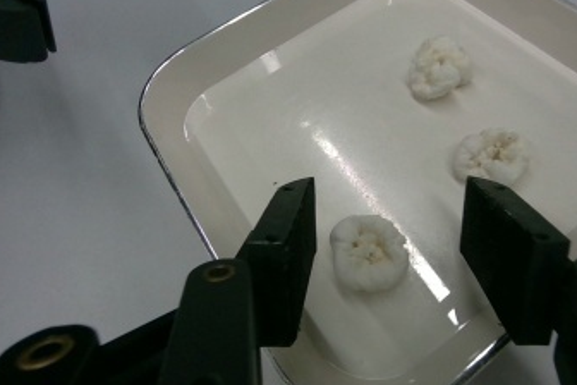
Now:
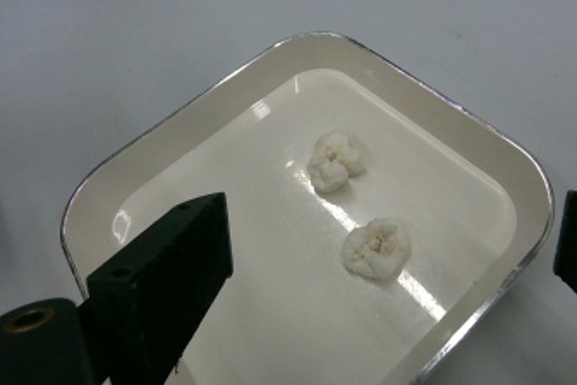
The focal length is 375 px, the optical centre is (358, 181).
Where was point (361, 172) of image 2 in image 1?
[467, 83]
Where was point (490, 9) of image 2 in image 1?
out of view
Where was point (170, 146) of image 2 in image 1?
[252, 42]
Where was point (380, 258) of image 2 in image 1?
[501, 165]
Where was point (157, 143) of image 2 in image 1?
[239, 34]
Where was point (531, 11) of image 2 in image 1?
out of view
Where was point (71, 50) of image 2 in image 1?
out of view
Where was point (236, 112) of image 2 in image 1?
[321, 15]
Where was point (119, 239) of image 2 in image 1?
[195, 132]
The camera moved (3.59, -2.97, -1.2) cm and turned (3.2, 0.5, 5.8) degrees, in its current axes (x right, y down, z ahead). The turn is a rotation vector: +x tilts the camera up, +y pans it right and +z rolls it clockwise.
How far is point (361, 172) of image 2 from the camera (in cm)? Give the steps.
Match in image 1: (467, 83)
Lens distortion: small
Without the rotation = (467, 83) rotated by (-3.2, -0.5, -5.8) degrees = (453, 95)
Parallax in x = 453 - 361 = 92 px
Pixels from centre = 453 - 358 = 95 px
Depth = (focal length · move right - pixels from centre · move ahead) / parallax = (375 · 3.59 - 95 · (-1.2)) / 92 = (1346.25 - (-114)) / 92 = 1460.25 / 92 = 15.9 cm
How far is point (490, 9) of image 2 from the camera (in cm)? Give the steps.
Match in image 1: out of view, so can't triangulate
Estimated depth ≈ 20.5 cm
